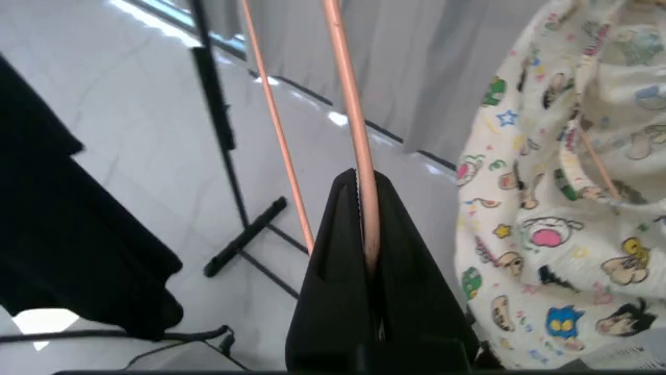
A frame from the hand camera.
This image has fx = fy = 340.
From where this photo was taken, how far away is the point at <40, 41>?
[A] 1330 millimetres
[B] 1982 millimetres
[B] 1982 millimetres
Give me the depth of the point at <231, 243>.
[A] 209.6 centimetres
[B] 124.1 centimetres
[B] 124.1 centimetres
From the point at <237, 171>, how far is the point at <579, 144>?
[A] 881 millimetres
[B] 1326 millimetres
[B] 1326 millimetres
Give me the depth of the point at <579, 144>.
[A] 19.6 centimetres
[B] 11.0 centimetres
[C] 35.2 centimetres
[C] 35.2 centimetres
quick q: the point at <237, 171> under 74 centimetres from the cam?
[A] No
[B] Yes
[A] No
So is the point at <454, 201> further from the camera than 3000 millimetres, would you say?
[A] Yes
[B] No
[B] No
